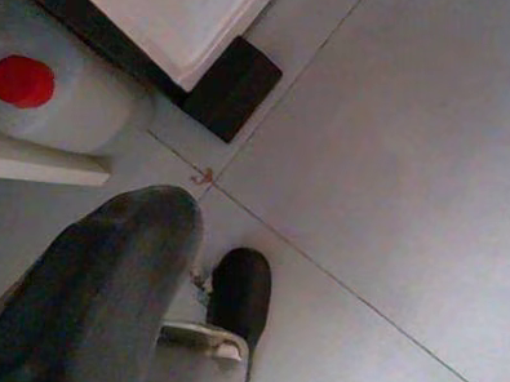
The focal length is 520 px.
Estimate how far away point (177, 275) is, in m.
0.096
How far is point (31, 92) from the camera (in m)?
0.421
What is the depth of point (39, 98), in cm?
43.0
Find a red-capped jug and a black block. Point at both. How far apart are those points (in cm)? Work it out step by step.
Red-capped jug: at (23, 84), depth ≈ 41.6 cm
Black block: at (233, 87), depth ≈ 63.6 cm
Offset in the image plane ≈ 13.6 cm
Depth offset = 63.6 − 41.6 = 22.0 cm
Distance = √(offset in the image plane² + depth offset²) = √(13.6² + 22.0²) = 25.9 cm
